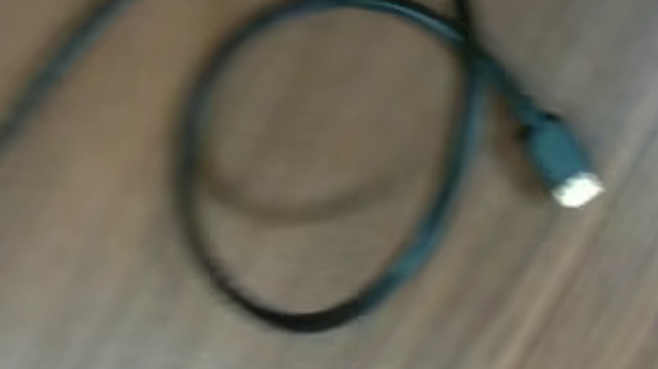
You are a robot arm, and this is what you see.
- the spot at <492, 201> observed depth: 235 millimeters
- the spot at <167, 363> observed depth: 242 millimeters
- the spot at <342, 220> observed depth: 238 millimeters
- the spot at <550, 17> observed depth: 232 millimeters
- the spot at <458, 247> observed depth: 237 millimeters
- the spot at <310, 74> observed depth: 236 millimeters
